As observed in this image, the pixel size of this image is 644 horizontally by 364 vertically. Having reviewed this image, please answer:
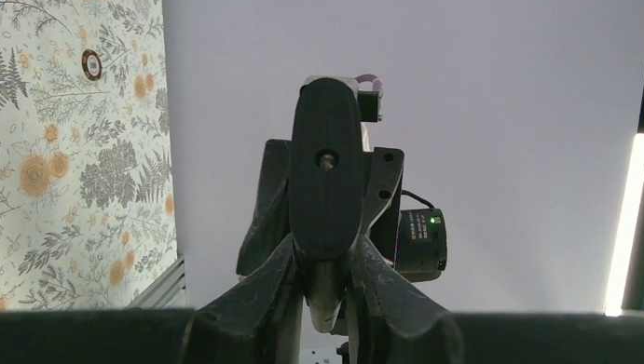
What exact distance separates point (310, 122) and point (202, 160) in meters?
0.79

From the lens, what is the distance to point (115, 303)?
60.7cm

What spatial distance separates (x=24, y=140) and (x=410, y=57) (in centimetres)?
63.6

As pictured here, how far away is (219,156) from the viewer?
839mm

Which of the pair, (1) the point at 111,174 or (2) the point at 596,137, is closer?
(1) the point at 111,174

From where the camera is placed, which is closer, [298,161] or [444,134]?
[298,161]

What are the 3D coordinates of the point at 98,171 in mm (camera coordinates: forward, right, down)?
(566, -311, -14)

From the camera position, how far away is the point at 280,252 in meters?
0.12

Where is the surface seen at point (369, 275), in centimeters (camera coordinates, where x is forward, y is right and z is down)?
(9.6, 1.2, 2.3)

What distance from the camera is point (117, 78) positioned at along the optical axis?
0.61 metres

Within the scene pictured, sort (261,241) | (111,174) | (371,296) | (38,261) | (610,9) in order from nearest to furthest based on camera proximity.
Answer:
(371,296), (261,241), (38,261), (111,174), (610,9)

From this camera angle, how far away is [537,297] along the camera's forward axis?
858 mm

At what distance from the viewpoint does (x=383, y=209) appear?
0.24m

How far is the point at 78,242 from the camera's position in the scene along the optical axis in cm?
52.0

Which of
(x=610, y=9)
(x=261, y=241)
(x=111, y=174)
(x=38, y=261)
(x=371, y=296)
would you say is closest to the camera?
(x=371, y=296)

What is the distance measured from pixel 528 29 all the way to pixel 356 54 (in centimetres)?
33.6

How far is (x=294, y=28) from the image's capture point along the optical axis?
2.585 ft

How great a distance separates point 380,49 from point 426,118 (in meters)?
0.16

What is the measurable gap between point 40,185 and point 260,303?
0.48 metres

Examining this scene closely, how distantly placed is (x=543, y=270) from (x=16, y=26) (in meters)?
0.97

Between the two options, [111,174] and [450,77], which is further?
[450,77]

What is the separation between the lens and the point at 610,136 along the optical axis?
30.89 inches

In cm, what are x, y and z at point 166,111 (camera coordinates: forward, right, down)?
(79.1, -30.2, -13.8)
